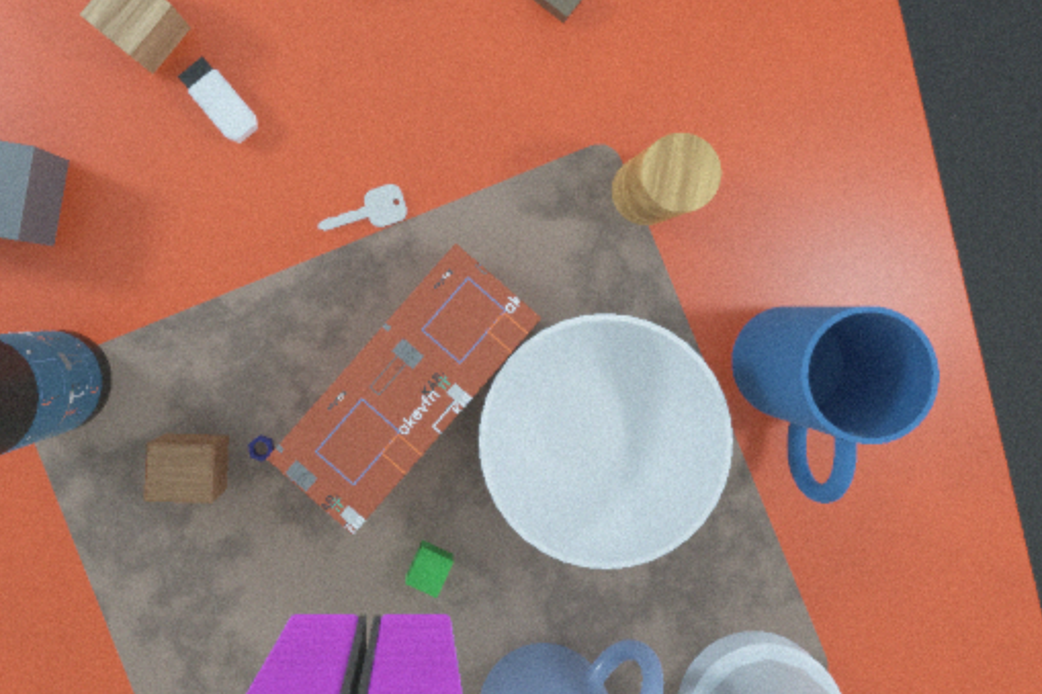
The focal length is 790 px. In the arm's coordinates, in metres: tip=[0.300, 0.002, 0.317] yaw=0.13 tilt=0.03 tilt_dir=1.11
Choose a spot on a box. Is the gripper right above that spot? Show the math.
Box: at (404, 387)
Going straight down, the gripper lands at: (410, 400)
Error right in the picture ≈ -0.003 m
Error up in the picture ≈ 0.006 m
Picture right, in the arm's axes = (cos(yaw), sin(yaw)) = (cos(0.13), sin(0.13)) = (0.992, 0.130)
Picture up, in the arm's axes = (-sin(yaw), cos(yaw)) = (-0.130, 0.992)
Move = error right * picture right + error up * picture up = -0.003 * (0.992, 0.130) + 0.006 * (-0.130, 0.992) = (-0.004, 0.006) m
Goal = tip + move = (0.300, 0.002) + (-0.004, 0.006) = (0.296, 0.008) m
Length of the move = sqrt((-0.004)^2 + 0.006^2) = 0.007 m
Lined up (within 0.02 m)? 0.007 < 0.02, so yes
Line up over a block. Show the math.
Block: at (428, 568)
Going straight down, the gripper lands at: (410, 400)
Error right in the picture ≈ 0.009 m
Error up in the picture ≈ -0.098 m
Picture right, in the arm's axes = (cos(yaw), sin(yaw)) = (cos(0.13), sin(0.13)) = (0.992, 0.130)
Picture up, in the arm's axes = (-sin(yaw), cos(yaw)) = (-0.130, 0.992)
Move = error right * picture right + error up * picture up = 0.009 * (0.992, 0.130) + (-0.098) * (-0.130, 0.992) = (0.022, -0.096) m
Goal = tip + move = (0.300, 0.002) + (0.022, -0.096) = (0.322, -0.094) m
Length of the move = sqrt(0.022^2 + (-0.096)^2) = 0.098 m
Lined up before the move (within 0.02 m)? 0.098 >= 0.02, so no
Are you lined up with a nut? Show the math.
Nut: at (254, 453)
Going straight down, the gripper lands at: (410, 400)
Error right in the picture ≈ -0.090 m
Error up in the picture ≈ -0.036 m
Picture right, in the arm's axes = (cos(yaw), sin(yaw)) = (cos(0.13), sin(0.13)) = (0.992, 0.130)
Picture up, in the arm's axes = (-sin(yaw), cos(yaw)) = (-0.130, 0.992)
Move = error right * picture right + error up * picture up = -0.090 * (0.992, 0.130) + (-0.036) * (-0.130, 0.992) = (-0.085, -0.047) m
Goal = tip + move = (0.300, 0.002) + (-0.085, -0.047) = (0.215, -0.045) m
Length of the move = sqrt((-0.085)^2 + (-0.047)^2) = 0.097 m
Lined up (within 0.02 m)? 0.097 >= 0.02, so no
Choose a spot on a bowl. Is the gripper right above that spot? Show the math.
Bowl: at (604, 441)
Going straight down, the gripper lands at: (410, 400)
Error right in the picture ≈ 0.110 m
Error up in the picture ≈ -0.030 m
Picture right, in the arm's axes = (cos(yaw), sin(yaw)) = (cos(0.13), sin(0.13)) = (0.992, 0.130)
Picture up, in the arm's axes = (-sin(yaw), cos(yaw)) = (-0.130, 0.992)
Move = error right * picture right + error up * picture up = 0.110 * (0.992, 0.130) + (-0.030) * (-0.130, 0.992) = (0.113, -0.015) m
Goal = tip + move = (0.300, 0.002) + (0.113, -0.015) = (0.413, -0.013) m
Length of the move = sqrt(0.113^2 + (-0.015)^2) = 0.114 m
Lined up (within 0.02 m)? 0.114 >= 0.02, so no
